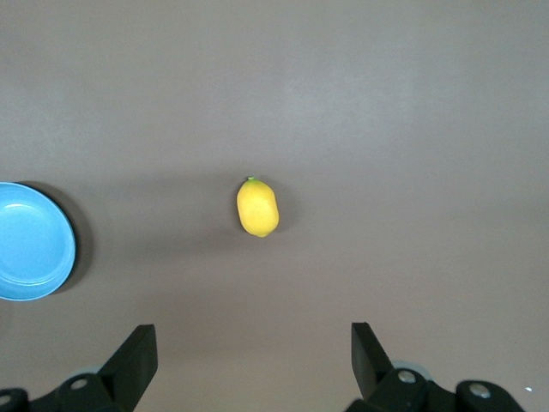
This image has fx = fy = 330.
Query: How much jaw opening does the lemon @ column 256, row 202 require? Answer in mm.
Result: It measures about 57 millimeters.
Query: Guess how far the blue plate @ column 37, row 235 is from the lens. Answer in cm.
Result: 54.7 centimeters, roughly.
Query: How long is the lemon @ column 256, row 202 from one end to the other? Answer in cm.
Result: Approximately 9.5 centimeters.
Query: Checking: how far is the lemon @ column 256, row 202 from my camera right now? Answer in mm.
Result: Depth: 493 millimeters.
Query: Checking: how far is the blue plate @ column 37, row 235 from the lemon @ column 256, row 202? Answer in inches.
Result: approx 14.8 inches
